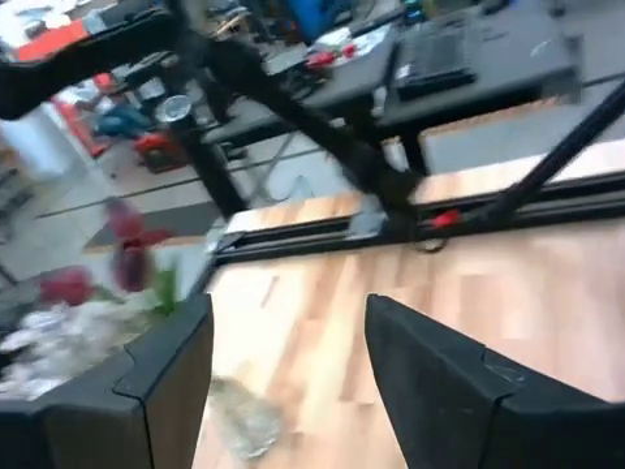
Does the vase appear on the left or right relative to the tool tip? Left.
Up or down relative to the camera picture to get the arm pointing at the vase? Down.
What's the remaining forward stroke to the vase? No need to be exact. About 29 centimeters.
